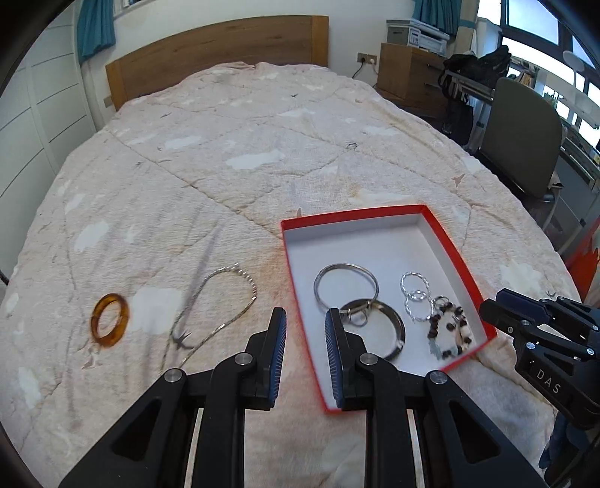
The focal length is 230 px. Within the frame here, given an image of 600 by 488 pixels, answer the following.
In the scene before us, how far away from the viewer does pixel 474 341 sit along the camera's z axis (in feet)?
0.672

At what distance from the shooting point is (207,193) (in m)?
0.361

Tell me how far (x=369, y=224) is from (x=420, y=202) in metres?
0.127

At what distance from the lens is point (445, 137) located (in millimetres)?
527

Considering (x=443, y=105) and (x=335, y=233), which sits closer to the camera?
(x=335, y=233)

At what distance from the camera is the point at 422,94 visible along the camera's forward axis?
1.193 meters

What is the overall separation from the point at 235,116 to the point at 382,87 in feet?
4.641

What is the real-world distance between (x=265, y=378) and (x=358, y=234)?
255mm

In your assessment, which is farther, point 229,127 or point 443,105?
point 443,105

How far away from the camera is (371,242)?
29.3cm

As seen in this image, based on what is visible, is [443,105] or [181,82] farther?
[443,105]

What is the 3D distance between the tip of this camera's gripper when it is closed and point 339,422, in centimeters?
12.3

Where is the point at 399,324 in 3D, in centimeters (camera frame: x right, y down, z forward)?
(9.9, 7.3, 22.2)

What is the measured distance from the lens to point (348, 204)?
0.342 meters

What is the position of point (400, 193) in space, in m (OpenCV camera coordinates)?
(0.162, -0.105, 0.360)

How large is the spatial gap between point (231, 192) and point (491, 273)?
431 millimetres

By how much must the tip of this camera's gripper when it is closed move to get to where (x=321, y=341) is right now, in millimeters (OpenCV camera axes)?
(16, 49, 87)

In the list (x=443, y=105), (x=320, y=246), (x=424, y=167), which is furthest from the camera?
(x=443, y=105)

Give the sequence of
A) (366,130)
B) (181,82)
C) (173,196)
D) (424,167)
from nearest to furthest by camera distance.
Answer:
(173,196) < (424,167) < (366,130) < (181,82)

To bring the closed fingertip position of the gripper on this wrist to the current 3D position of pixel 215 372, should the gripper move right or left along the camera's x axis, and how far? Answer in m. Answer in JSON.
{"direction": "left", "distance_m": 0.030}

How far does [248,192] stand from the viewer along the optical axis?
360 millimetres

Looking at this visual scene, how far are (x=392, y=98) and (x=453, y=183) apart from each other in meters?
1.319

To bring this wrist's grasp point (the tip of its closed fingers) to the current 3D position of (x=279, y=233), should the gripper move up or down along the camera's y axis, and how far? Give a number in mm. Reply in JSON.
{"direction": "up", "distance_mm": 64}

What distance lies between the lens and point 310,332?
0.731 ft

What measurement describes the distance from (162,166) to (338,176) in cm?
39.6

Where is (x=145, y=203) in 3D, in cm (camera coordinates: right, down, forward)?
(-29.8, -9.8, 34.9)

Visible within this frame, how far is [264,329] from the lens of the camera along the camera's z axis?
22.1 centimetres
